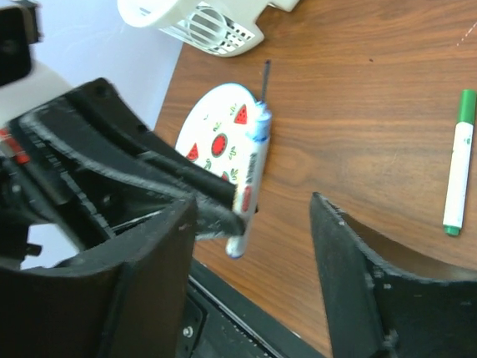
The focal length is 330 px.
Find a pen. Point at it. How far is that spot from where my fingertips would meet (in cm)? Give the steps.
Where the fingertips would meet: at (252, 202), depth ≈ 14.9 cm
Pen: at (454, 203), depth ≈ 26.0 cm
Ahead = object depth − fingertip depth = 26.0 − 14.9 = 11.1 cm
Right of the fingertips ≈ 16.1 cm
Down from the fingertips ≈ 1.4 cm
Straight-line distance = √(ahead² + right² + down²) = √(11.1² + 16.1² + 1.4²) = 19.6 cm
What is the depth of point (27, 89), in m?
0.18
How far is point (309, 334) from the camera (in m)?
0.33
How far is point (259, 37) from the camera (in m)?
0.49
